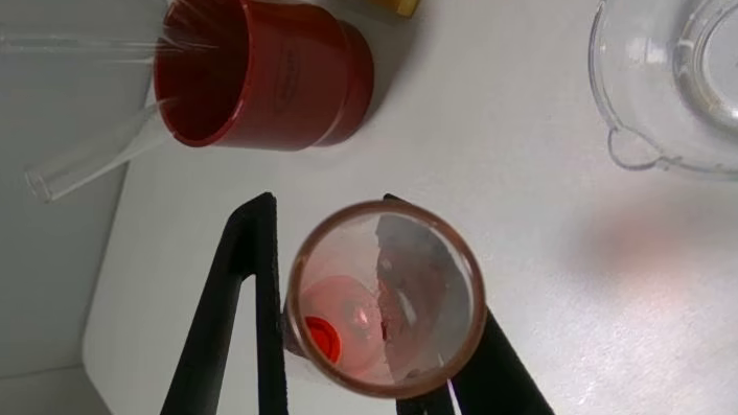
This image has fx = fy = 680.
Q: For the log: distance between pixel (490, 68) and pixel (413, 145) in centimeters? Leave out the unit.
A: 5.4
Q: For the log: distance between pixel (297, 409) and the red cup near (257, 63) in centimeters? Leave out the unit.
A: 21.7
Q: For the log: distance between the container near (653, 7) and pixel (336, 173) in centimeters? Leave out the unit.
A: 17.6
Q: For the log: distance between pixel (194, 208) and pixel (117, 95) in centimeters? Leave out the unit.
A: 11.3
Q: Is pixel (117, 95) located more distant from the camera compared to the container near (653, 7)? Write 1 for yes and 0 for no.
A: 1
